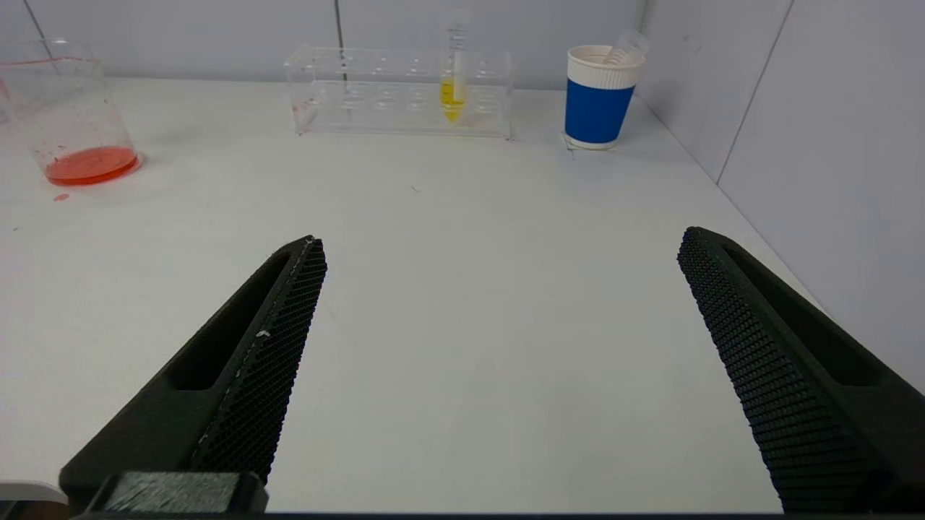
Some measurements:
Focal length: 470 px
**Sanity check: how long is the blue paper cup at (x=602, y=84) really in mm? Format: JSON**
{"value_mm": 111}

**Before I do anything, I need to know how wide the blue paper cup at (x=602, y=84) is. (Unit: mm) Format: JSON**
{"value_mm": 63}

